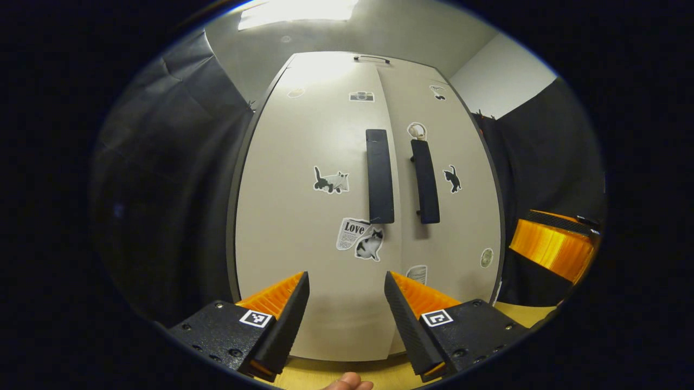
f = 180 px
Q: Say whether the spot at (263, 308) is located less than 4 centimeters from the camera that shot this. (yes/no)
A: No.
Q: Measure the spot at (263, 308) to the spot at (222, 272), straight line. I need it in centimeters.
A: 82.7 centimeters.
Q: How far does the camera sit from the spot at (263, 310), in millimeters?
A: 72 millimeters.
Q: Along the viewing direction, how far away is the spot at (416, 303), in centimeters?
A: 8.4 centimeters.
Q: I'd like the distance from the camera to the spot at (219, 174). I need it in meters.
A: 0.666 meters.
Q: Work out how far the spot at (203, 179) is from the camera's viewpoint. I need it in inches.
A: 21.5 inches.
